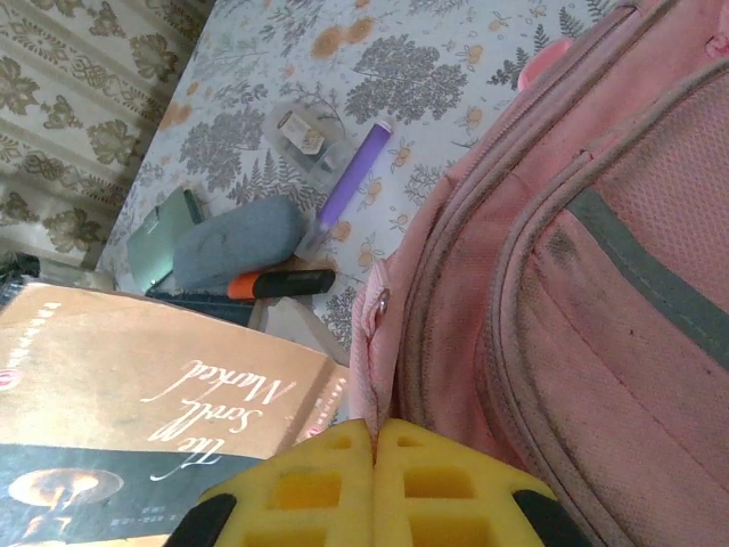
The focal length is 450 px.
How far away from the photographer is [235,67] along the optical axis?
54.8 cm

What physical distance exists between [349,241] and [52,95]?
0.50m

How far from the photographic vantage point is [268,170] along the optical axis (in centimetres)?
45.2

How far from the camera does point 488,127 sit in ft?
1.06

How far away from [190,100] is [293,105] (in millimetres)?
226

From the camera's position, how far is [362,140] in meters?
0.39

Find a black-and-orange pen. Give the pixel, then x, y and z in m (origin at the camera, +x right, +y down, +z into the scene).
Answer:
[279, 283], at (-0.074, 0.008, 0.374)

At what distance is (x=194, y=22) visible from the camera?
68.6 centimetres

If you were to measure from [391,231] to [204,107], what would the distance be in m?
0.36

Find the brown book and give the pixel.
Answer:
[137, 370]

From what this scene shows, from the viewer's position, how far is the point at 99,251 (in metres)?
0.67

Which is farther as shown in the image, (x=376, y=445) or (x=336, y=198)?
(x=336, y=198)

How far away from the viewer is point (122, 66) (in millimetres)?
630

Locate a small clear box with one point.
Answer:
(301,131)

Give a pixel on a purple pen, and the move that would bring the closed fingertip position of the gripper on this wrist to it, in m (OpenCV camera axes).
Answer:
(352, 188), offset (-0.014, -0.106, 0.280)

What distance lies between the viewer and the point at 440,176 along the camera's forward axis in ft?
1.10

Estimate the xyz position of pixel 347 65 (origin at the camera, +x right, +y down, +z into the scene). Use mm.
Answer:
(-19, -201, 430)

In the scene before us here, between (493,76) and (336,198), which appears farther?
(336,198)

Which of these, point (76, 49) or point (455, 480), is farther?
point (76, 49)

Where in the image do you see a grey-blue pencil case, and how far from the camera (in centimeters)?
[234, 236], 39.2 centimeters

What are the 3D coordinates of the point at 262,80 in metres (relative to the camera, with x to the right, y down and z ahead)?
(-0.120, -0.220, 0.505)

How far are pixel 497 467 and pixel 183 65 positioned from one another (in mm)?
782
